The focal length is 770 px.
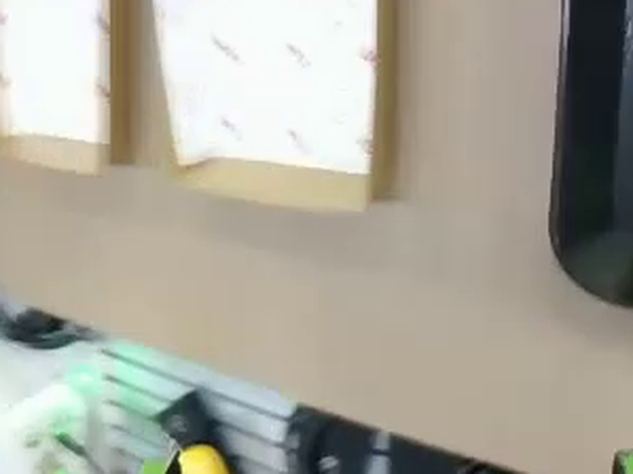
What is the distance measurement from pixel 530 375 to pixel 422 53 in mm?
159

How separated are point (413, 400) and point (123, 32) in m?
0.28

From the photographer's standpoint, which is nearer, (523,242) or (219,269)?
(523,242)

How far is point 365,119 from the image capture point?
36.6cm

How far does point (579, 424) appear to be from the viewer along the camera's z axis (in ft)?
1.12

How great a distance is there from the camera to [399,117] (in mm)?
359

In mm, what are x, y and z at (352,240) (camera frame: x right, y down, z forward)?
(18, 2, 391)

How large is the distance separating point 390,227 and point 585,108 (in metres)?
0.12

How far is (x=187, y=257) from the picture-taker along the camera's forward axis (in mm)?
463

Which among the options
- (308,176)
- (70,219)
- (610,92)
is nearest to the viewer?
(610,92)

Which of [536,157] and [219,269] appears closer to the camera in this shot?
[536,157]

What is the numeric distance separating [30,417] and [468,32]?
2.127 ft

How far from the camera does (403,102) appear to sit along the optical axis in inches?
14.00

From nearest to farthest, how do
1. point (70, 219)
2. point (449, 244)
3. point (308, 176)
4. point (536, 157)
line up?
point (536, 157), point (449, 244), point (308, 176), point (70, 219)

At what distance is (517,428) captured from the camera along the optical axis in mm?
360

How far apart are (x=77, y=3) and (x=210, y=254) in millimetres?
183

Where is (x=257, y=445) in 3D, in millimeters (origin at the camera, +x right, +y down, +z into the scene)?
(-57, 193, 696)

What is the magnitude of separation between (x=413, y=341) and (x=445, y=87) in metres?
0.13

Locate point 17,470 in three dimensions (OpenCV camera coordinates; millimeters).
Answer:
(-333, 254, 780)

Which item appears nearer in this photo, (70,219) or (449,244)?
(449,244)

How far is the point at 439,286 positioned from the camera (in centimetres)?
36.7

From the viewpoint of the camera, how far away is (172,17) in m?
0.39

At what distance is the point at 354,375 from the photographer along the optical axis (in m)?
0.41
